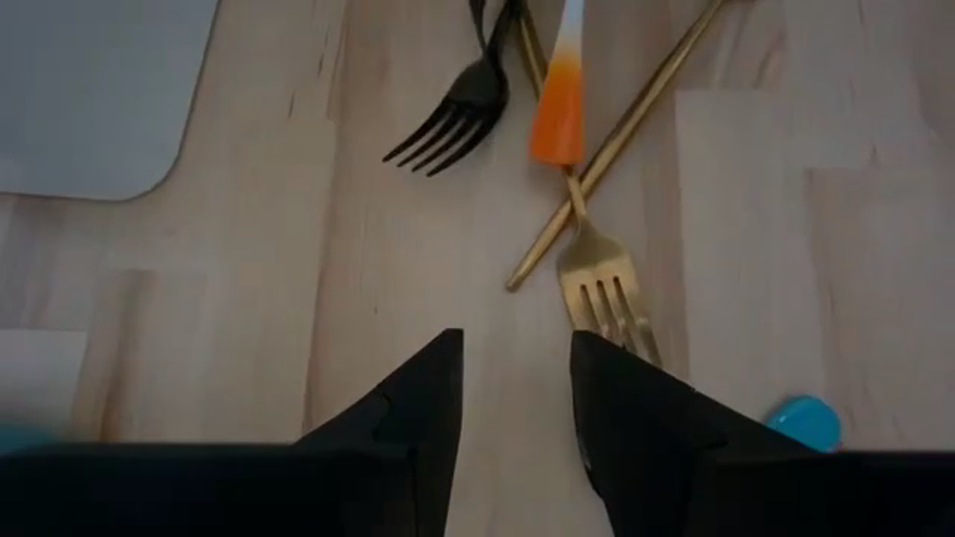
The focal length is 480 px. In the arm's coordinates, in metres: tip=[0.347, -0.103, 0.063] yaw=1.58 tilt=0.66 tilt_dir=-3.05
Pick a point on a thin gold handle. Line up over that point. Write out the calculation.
Thin gold handle: pixel (531, 52)
Spot straight below the gripper: (522, 382)
Error right in the picture ≈ 0.008 m
Error up in the picture ≈ 0.133 m
Picture right, in the arm's axes = (cos(yaw), sin(yaw)) = (cos(1.58), sin(1.58)) = (-0.009, 1.000)
Picture up, in the arm's axes = (-sin(yaw), cos(yaw)) = (-1.000, -0.009)
Move = error right · picture right + error up · picture up = 0.008 · (-0.009, 1.000) + 0.133 · (-1.000, -0.009) = (-0.133, 0.007) m
Target = tip + move = (0.347, -0.103) + (-0.133, 0.007) = (0.214, -0.096) m
Length of the move = √((-0.133)² + 0.007²) = 0.133 m
Already lined up (within 0.02 m)? 0.133 ≥ 0.02, so no
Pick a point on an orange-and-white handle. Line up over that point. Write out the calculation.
Orange-and-white handle: pixel (558, 120)
Spot straight below the gripper: (522, 382)
Error right in the picture ≈ 0.016 m
Error up in the picture ≈ 0.092 m
Picture right, in the arm's axes = (cos(yaw), sin(yaw)) = (cos(1.58), sin(1.58)) = (-0.009, 1.000)
Picture up, in the arm's axes = (-sin(yaw), cos(yaw)) = (-1.000, -0.009)
Move = error right · picture right + error up · picture up = 0.016 · (-0.009, 1.000) + 0.092 · (-1.000, -0.009) = (-0.092, 0.015) m
Target = tip + move = (0.347, -0.103) + (-0.092, 0.015) = (0.255, -0.088) m
Length of the move = √((-0.092)² + 0.015²) = 0.093 m
Already lined up (within 0.02 m)? 0.093 ≥ 0.02, so no
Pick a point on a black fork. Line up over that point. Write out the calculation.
Black fork: pixel (463, 120)
Spot straight below the gripper: (522, 382)
Error right in the picture ≈ -0.021 m
Error up in the picture ≈ 0.104 m
Picture right, in the arm's axes = (cos(yaw), sin(yaw)) = (cos(1.58), sin(1.58)) = (-0.009, 1.000)
Picture up, in the arm's axes = (-sin(yaw), cos(yaw)) = (-1.000, -0.009)
Move = error right · picture right + error up · picture up = -0.021 · (-0.009, 1.000) + 0.104 · (-1.000, -0.009) = (-0.104, -0.022) m
Target = tip + move = (0.347, -0.103) + (-0.104, -0.022) = (0.243, -0.125) m
Length of the move = √((-0.104)² + (-0.022)²) = 0.106 m
Already lined up (within 0.02 m)? 0.106 ≥ 0.02, so no
